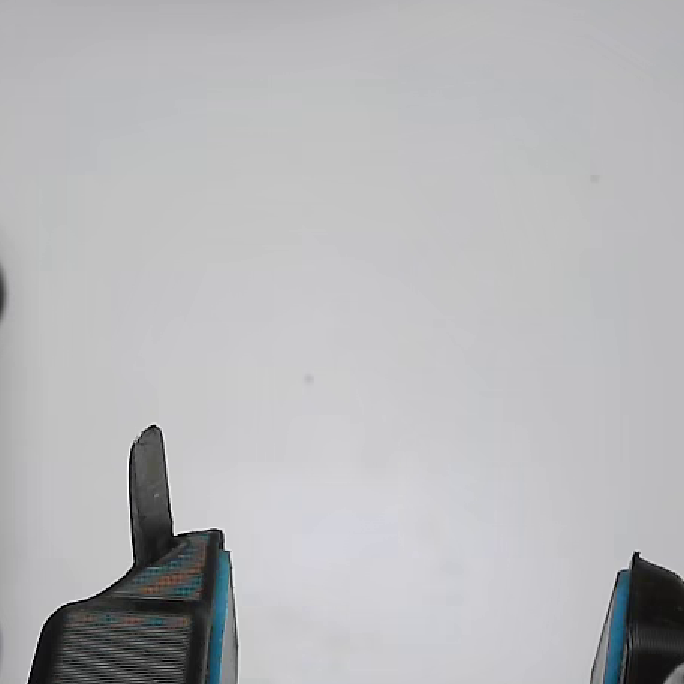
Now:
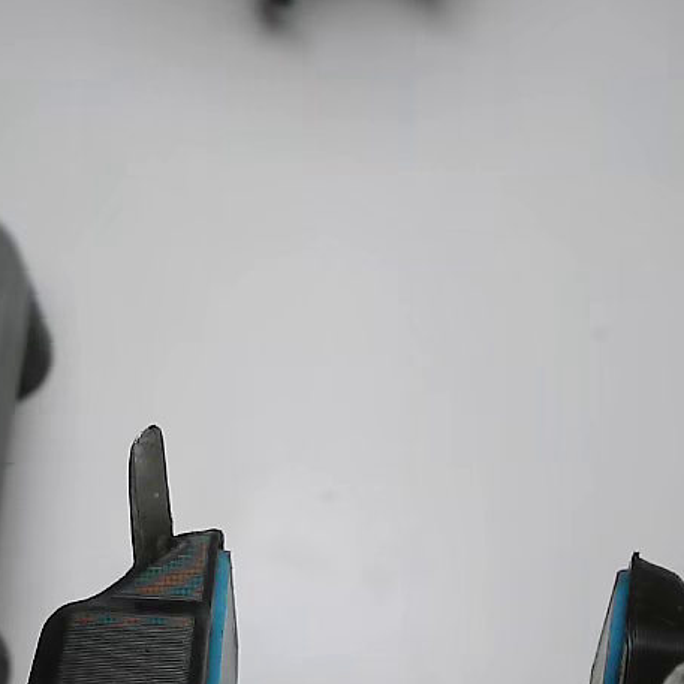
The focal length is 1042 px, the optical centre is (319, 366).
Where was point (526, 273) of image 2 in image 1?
[496, 133]
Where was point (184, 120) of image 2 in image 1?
[121, 42]
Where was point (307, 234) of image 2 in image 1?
[258, 128]
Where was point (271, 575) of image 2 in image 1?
[256, 484]
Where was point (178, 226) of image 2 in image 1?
[123, 143]
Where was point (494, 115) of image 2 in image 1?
out of view
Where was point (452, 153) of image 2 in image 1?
[402, 29]
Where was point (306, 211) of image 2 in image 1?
[254, 107]
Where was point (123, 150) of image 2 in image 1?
[61, 81]
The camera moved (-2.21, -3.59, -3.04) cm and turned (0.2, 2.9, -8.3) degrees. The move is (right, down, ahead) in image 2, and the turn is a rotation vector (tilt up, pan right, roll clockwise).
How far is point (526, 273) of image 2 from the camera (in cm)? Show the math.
In image 1: (496, 133)
Lens distortion: too large to triangulate
Depth ≈ 37.6 cm
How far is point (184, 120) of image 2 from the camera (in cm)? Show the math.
In image 1: (121, 42)
Lens distortion: too large to triangulate
Depth ≈ 39.7 cm
